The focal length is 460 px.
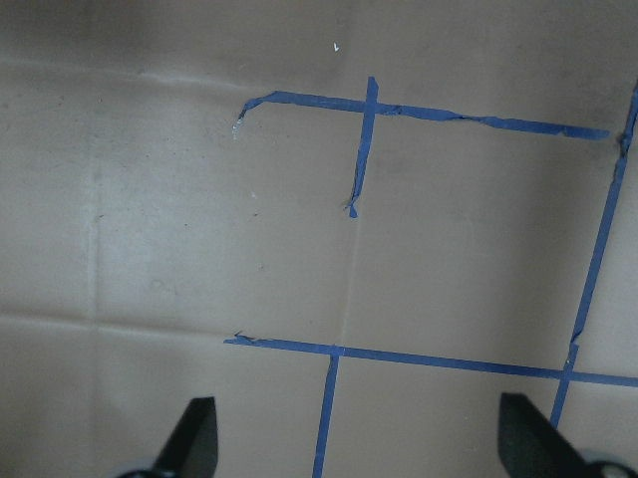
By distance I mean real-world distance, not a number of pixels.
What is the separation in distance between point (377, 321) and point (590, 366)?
23.0 centimetres

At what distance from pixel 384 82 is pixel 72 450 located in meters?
0.505

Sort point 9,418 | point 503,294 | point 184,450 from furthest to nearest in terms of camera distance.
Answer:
point 9,418 > point 503,294 > point 184,450

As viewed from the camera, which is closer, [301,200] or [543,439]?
[543,439]

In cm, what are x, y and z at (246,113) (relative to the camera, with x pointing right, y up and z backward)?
(-7.2, 11.3, -42.1)

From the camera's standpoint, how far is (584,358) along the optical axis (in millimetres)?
476

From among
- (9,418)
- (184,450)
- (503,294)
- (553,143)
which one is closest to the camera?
(184,450)

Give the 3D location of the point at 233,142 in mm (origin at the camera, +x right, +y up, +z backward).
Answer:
(-85, 86, -427)

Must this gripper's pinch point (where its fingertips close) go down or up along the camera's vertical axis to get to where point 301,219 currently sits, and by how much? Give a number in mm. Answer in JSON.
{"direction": "up", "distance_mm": 76}

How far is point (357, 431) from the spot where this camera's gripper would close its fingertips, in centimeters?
36.8

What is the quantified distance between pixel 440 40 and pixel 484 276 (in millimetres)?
226

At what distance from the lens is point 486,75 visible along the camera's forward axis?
0.414 metres

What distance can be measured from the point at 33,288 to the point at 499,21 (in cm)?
50.9

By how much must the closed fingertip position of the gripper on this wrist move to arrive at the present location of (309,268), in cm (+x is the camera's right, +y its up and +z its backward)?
(-2.6, 2.8, -29.4)

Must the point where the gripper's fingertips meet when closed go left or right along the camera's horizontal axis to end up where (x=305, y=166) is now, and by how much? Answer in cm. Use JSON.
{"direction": "left", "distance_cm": 2.9}

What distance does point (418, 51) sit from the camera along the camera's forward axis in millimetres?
410

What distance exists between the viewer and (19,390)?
483 millimetres

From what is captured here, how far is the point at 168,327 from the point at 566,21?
18.54 inches

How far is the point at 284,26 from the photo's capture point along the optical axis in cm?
40.5

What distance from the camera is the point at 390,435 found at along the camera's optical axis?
1.625 feet

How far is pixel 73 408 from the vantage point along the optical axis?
48.8 centimetres

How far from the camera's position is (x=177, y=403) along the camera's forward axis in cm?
48.7

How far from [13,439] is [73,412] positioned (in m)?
0.078

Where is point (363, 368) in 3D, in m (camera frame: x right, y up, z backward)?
(0.040, -0.138, -0.478)

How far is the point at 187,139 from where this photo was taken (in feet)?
1.399

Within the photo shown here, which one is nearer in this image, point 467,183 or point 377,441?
point 467,183

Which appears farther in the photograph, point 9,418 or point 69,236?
point 9,418
